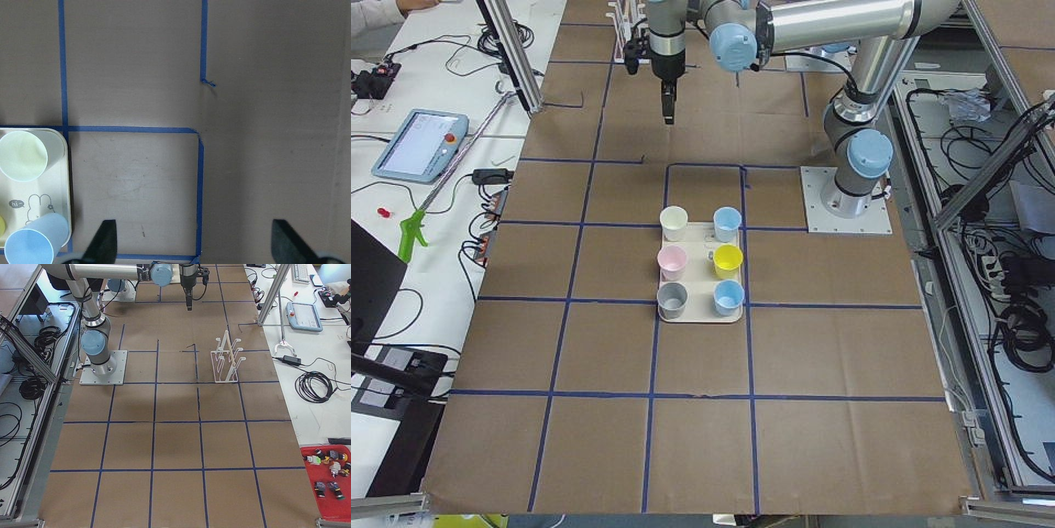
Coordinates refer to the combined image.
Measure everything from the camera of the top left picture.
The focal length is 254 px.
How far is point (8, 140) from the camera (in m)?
0.398
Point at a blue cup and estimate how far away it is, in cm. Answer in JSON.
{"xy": [32, 248], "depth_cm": 43.6}
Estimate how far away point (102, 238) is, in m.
0.122
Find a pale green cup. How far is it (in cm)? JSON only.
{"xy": [21, 156], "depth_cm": 44.0}
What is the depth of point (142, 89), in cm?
43.7
